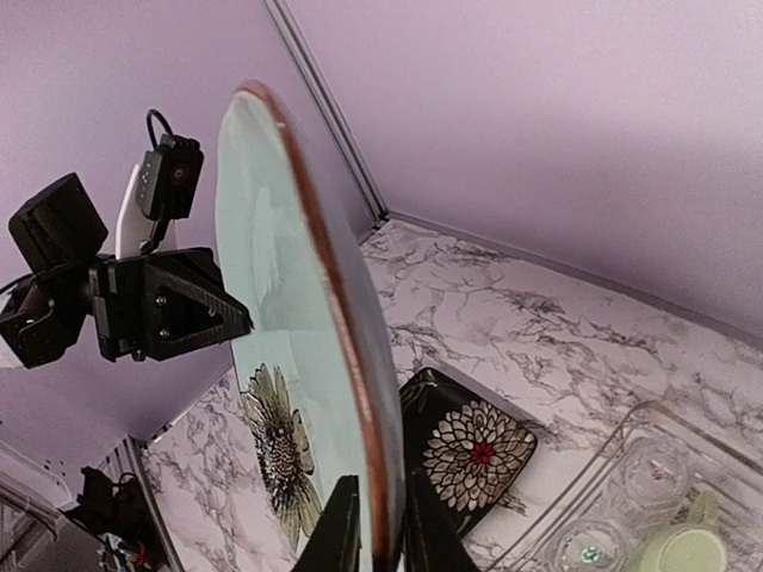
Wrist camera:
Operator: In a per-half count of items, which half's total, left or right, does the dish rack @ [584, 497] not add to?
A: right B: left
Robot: B
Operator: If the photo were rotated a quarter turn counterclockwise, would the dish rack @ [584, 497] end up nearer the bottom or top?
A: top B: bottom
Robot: A
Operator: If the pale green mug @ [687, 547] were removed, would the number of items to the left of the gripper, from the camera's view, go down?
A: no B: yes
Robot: A
